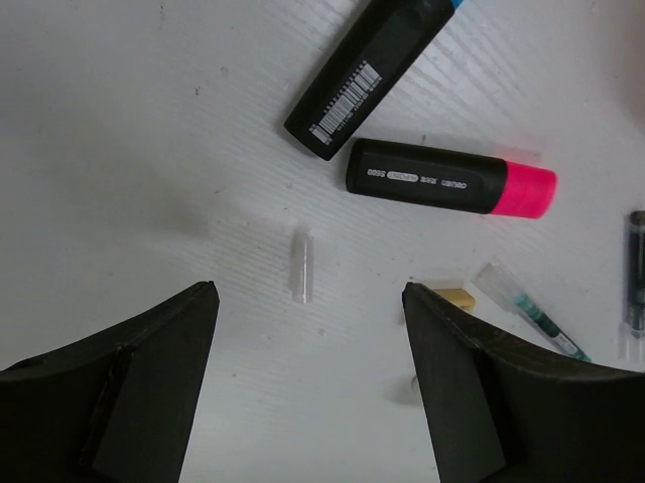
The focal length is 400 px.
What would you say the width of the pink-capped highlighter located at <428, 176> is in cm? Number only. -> 2.5
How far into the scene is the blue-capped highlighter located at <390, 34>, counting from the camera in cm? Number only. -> 13.8
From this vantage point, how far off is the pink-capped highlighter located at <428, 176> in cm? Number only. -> 16.9
